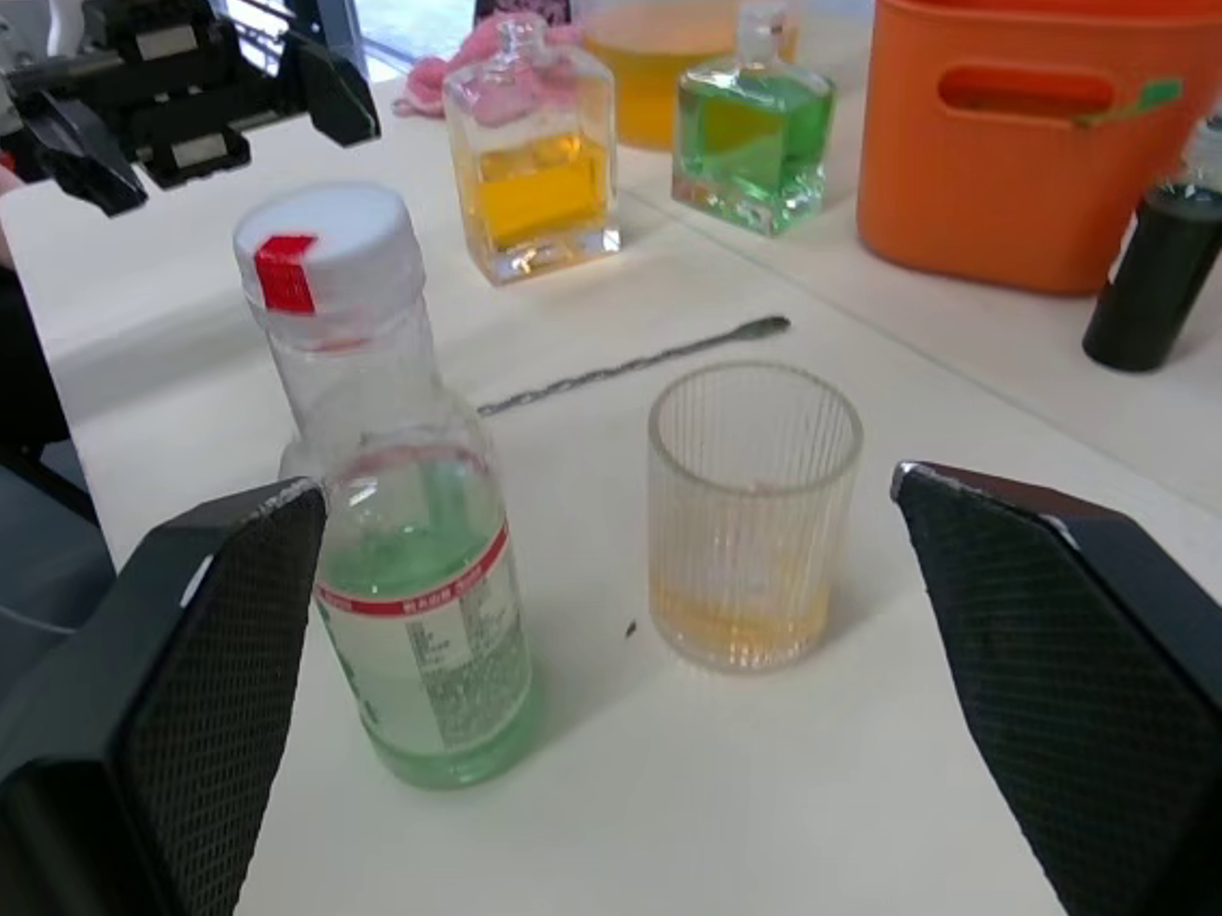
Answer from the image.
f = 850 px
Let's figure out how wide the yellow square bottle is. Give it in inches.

3.8

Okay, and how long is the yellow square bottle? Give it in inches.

5.8

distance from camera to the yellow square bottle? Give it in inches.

19.4

